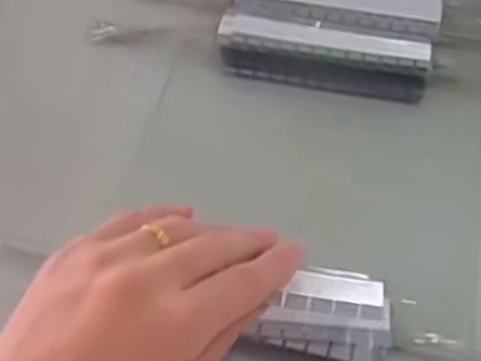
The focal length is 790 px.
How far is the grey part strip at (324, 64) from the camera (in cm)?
50.1
